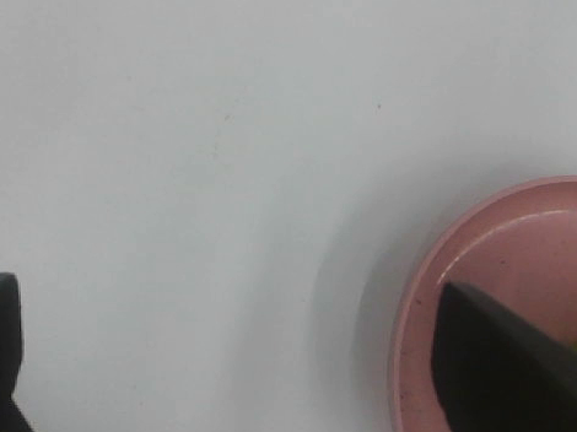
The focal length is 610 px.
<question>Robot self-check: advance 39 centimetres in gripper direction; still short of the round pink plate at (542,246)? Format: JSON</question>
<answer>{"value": false}</answer>
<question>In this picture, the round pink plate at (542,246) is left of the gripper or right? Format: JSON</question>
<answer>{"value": "right"}</answer>
